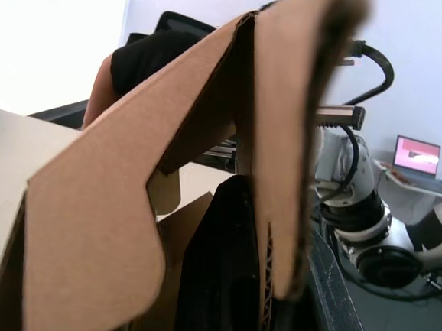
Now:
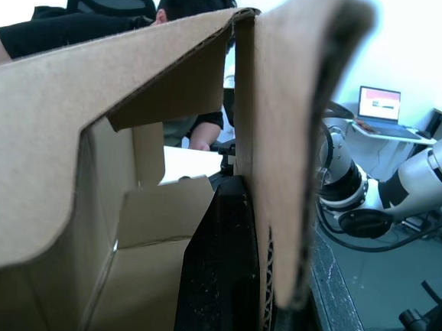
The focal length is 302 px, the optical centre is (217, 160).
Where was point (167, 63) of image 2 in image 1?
moved
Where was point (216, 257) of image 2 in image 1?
on the gripper
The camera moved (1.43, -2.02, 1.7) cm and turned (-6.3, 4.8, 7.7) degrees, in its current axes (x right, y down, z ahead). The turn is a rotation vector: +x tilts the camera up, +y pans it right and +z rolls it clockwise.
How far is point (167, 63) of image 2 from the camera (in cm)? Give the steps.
Same point in image 1: it moved, so can't triangulate
Depth by eye ≈ 5.4 cm
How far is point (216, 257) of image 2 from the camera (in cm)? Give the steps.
Same point in image 1: it moves with the camera, so can't triangulate
Depth by eye ≈ 6.2 cm
